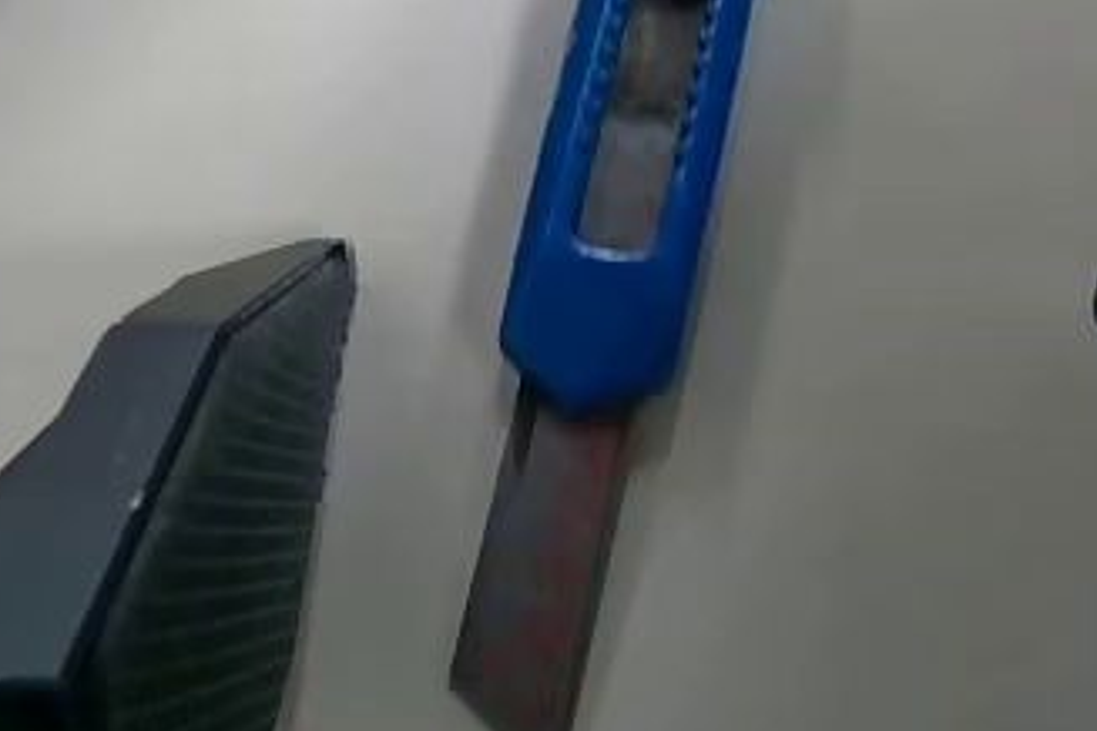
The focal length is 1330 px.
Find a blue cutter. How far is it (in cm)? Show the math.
Position in the image: (618, 209)
Edge pixels: (557, 89), (725, 124)
Span in pixels = √((725 - 557)² + (124 - 89)²) = 172 px
Actual span ≈ 1.4 cm
Depth = focal length · actual span / span in pixels = 1330 · 1.4 / 172 = 10.8 cm
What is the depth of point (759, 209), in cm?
11.4
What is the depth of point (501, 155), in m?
0.115
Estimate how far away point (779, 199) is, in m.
0.114
